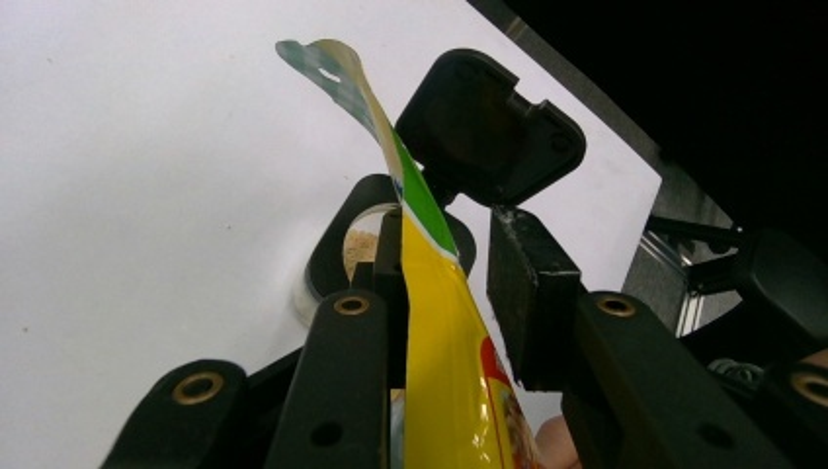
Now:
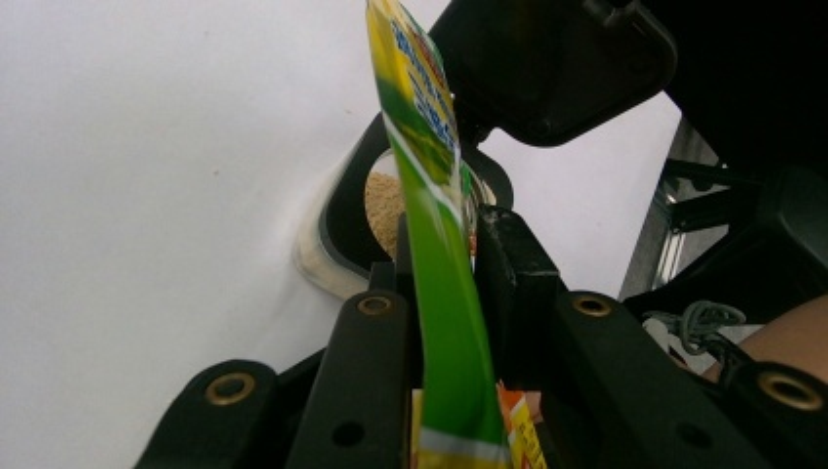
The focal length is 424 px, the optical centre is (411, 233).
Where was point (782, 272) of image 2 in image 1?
[763, 331]
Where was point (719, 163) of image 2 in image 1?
[734, 225]
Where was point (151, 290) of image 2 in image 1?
[165, 325]
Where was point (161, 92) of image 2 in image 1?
[189, 161]
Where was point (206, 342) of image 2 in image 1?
hidden
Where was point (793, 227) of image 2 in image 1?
[767, 286]
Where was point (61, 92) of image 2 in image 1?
[112, 161]
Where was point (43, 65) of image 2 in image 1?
[101, 140]
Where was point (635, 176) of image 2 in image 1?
[615, 237]
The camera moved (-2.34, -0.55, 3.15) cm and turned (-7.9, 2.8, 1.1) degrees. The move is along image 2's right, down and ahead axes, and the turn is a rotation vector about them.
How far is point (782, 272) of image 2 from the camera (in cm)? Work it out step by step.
Match in image 1: (763, 331)
Lens distortion: small
Without the rotation = (763, 331) rotated by (7.9, -2.8, -1.1) degrees = (724, 262)
Parallax in x = 724 - 782 = -58 px
Pixels from centre = 724 - 411 = 313 px
Depth = (focal length × move right - pixels from centre × move ahead) / parallax = (424 × (-2.34) - 313 × 3.15) / (-58) = (-992.16 - 985.95) / (-58) = -1978.11 / (-58) = 34.1 cm
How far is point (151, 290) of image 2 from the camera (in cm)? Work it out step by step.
Match in image 1: (165, 325)
Lens distortion: small
Without the rotation = (165, 325) rotated by (7.9, -2.8, -1.1) degrees = (143, 272)
Parallax in y = 272 - 290 = -18 px
Pixels from centre = 272 - 233 = 39 px
Depth = (focal length × move down - pixels from centre × move ahead) / parallax = (424 × (-0.55) - 39 × 3.15) / (-18) = (-233.2 - 122.85) / (-18) = -356.05 / (-18) = 19.8 cm
